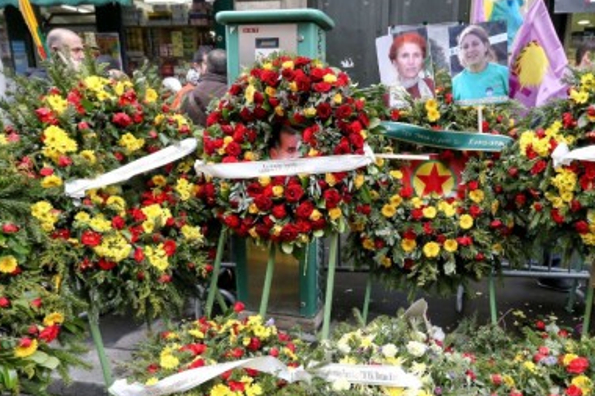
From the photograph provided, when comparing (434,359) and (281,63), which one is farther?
(281,63)

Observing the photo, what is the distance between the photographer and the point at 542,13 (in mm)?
3211

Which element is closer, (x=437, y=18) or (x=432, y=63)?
(x=432, y=63)

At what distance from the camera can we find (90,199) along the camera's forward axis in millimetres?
2718

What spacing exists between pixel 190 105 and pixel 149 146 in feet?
5.20

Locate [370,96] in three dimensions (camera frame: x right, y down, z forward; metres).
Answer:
(0.48, -0.65, 3.31)

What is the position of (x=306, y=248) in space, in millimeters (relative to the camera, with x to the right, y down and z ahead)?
(66, 328, 3354)

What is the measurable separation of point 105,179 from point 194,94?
6.42 ft

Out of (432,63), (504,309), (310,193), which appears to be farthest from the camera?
(504,309)

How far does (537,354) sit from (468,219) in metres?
1.01

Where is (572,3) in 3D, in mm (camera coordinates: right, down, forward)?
(3458, -2439, 6249)

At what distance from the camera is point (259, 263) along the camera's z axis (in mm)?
3831

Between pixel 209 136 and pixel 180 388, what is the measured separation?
4.76 feet

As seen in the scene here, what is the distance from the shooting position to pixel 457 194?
326cm

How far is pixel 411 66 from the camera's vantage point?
3.41m

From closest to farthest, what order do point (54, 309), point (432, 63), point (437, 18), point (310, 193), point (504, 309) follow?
point (54, 309) < point (310, 193) < point (432, 63) < point (504, 309) < point (437, 18)

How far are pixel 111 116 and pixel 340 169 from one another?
1.27m

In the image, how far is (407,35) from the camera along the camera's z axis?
10.9ft

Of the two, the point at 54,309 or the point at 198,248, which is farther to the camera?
the point at 198,248

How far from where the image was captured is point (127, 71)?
9480 millimetres

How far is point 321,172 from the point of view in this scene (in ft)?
9.24

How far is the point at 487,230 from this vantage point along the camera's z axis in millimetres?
3142

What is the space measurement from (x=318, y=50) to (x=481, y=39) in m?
1.13
